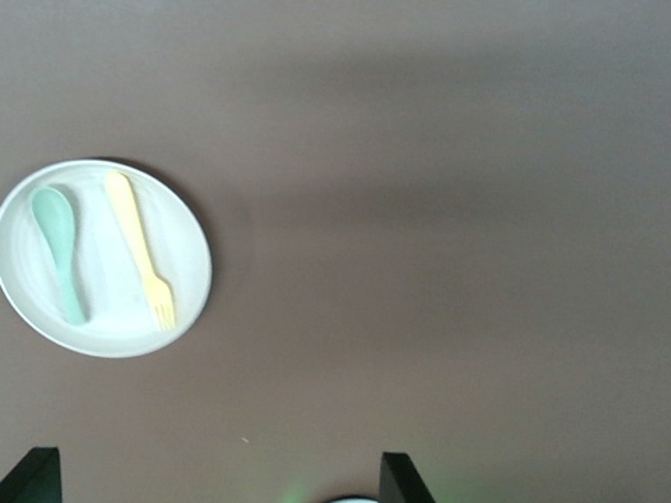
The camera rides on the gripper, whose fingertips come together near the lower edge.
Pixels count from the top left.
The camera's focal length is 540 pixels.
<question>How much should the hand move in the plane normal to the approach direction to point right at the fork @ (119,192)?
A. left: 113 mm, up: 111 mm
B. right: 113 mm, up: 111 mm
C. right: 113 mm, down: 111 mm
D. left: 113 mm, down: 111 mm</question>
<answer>A</answer>
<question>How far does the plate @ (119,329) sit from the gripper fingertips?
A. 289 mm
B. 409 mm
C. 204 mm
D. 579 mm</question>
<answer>B</answer>
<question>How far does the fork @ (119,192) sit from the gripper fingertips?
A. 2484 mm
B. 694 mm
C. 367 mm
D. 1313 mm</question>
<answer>C</answer>
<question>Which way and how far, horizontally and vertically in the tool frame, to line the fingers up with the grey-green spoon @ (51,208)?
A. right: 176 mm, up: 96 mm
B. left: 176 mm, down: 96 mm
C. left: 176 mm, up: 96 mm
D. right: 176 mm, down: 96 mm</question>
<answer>C</answer>
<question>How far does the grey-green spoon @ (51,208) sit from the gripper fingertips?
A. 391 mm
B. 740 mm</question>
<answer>A</answer>
